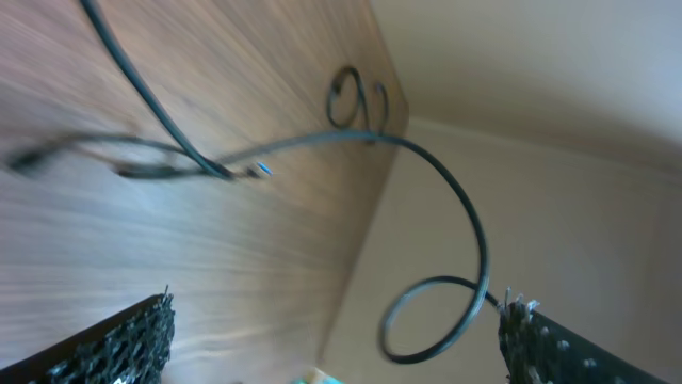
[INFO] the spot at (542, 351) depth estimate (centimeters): 8
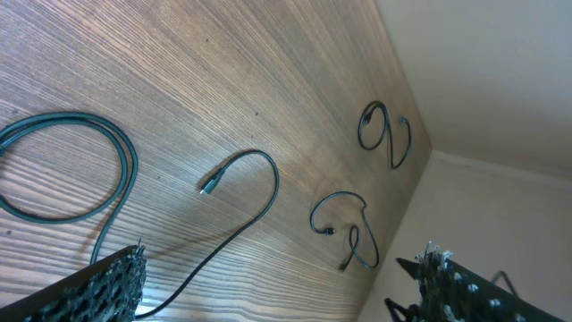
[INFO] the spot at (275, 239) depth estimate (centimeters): 53
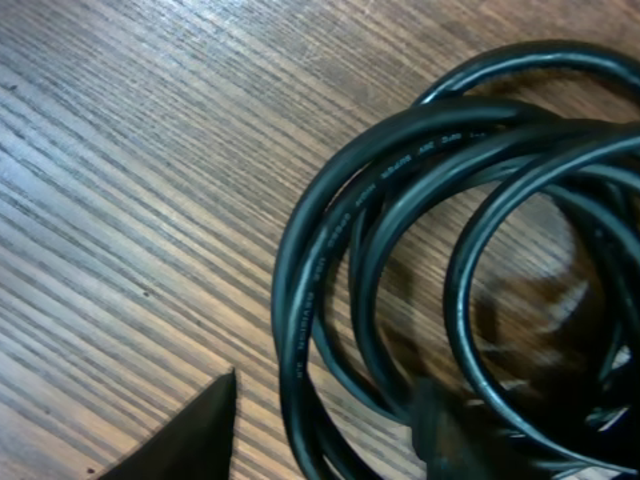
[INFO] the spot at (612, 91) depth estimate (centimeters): 9
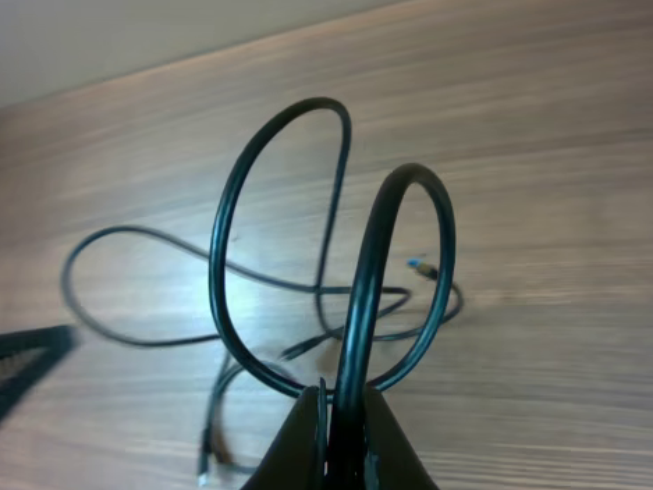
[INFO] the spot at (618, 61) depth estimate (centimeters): 44
